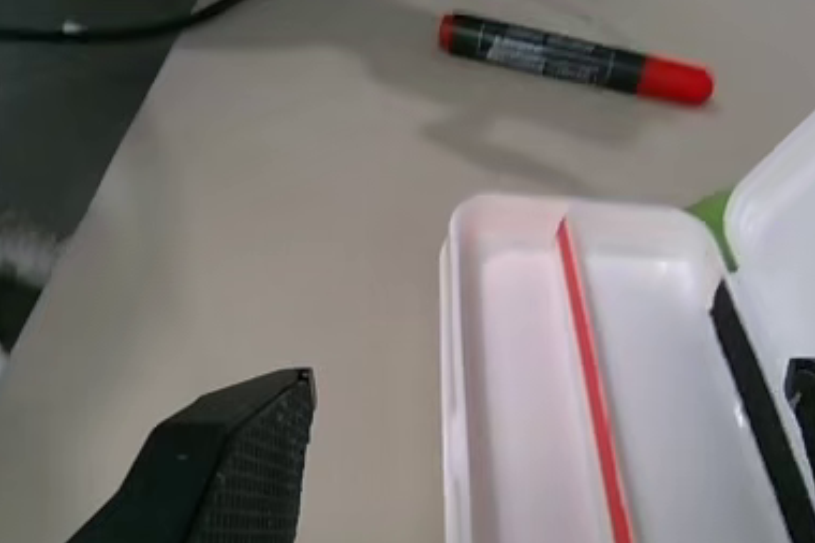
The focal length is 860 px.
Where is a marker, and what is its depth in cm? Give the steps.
Location: (545, 54)
Edge pixels: (441, 31), (711, 90)
Size in the image = sqrt((711 - 441)^2 + (90 - 31)^2) = 276 px
True size ≈ 10.8 cm
Depth = focal length * true size / size in the image = 860 * 10.8 / 276 = 33.7 cm
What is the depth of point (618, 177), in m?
0.29
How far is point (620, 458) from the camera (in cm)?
20.0
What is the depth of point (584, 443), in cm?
20.3
